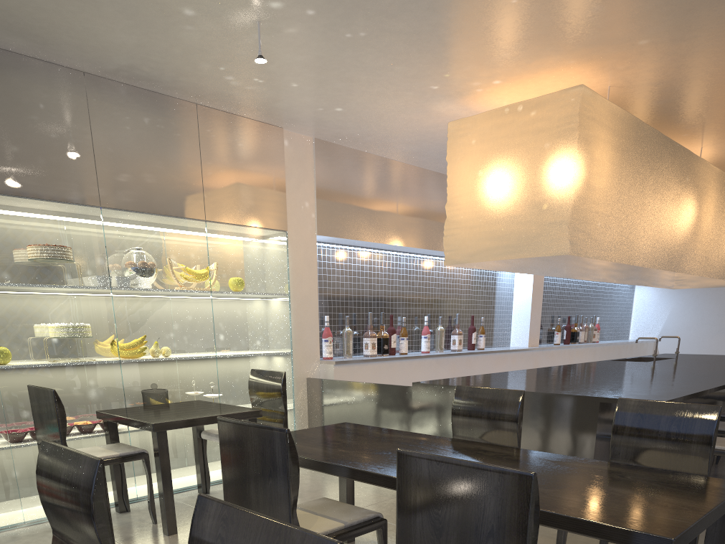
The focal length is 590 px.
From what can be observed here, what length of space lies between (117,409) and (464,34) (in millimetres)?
1357

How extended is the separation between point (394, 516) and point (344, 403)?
0.66 m

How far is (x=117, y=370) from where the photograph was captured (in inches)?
73.6

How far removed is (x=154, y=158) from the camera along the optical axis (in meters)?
2.06

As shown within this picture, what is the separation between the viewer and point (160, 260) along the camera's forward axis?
2024mm

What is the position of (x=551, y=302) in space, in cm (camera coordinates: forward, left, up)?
(417, -126, -20)

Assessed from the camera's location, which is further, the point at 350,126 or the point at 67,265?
the point at 350,126

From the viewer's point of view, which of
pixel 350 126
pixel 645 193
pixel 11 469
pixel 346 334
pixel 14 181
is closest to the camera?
pixel 11 469

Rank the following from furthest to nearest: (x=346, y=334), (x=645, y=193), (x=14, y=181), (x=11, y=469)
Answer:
1. (x=346, y=334)
2. (x=645, y=193)
3. (x=14, y=181)
4. (x=11, y=469)

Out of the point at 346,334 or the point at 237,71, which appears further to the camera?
the point at 346,334

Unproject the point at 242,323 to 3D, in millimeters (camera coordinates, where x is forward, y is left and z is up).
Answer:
(2223, 431, -177)

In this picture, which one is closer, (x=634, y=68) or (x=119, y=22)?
(x=119, y=22)

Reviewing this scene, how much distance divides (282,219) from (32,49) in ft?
2.87

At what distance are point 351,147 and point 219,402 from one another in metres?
1.15

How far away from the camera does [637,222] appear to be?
7.21 ft

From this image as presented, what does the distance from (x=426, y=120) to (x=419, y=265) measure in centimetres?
92

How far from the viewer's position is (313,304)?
249cm

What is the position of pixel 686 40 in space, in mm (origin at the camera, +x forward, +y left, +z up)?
(1788, -801, 526)

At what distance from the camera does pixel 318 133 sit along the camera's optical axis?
98.4 inches

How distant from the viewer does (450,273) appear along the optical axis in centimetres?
337

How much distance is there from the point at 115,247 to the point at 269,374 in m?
0.59

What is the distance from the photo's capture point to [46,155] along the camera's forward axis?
1829 mm

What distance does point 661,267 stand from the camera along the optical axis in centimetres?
239
